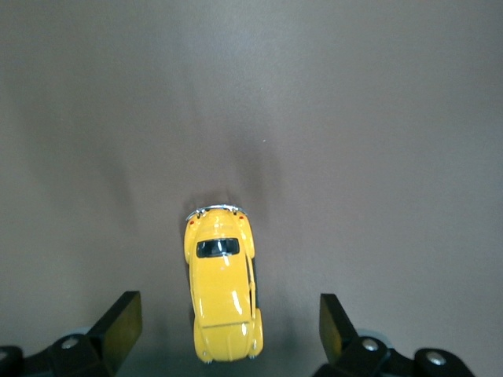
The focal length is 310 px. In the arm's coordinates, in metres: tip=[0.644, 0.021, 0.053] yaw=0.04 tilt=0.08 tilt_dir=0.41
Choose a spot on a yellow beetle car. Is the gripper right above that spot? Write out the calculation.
Yellow beetle car: at (218, 247)
Spot straight below the gripper: (232, 280)
Gap right in the image ≈ -0.008 m
Gap up in the image ≈ 0.020 m
Image right, in the arm's axes = (cos(yaw), sin(yaw)) = (cos(0.04), sin(0.04)) = (0.999, 0.040)
Image up, in the arm's axes = (-sin(yaw), cos(yaw)) = (-0.040, 0.999)
Move = gap right × image right + gap up × image up = -0.008 × (0.999, 0.040) + 0.020 × (-0.040, 0.999) = (-0.009, 0.020) m
New position = tip + move = (0.644, 0.021) + (-0.009, 0.020) = (0.635, 0.041) m
Length of the move = √((-0.009)² + 0.020²) = 0.022 m
Lined up (within 0.02 m)? 0.022 ≥ 0.02, so no
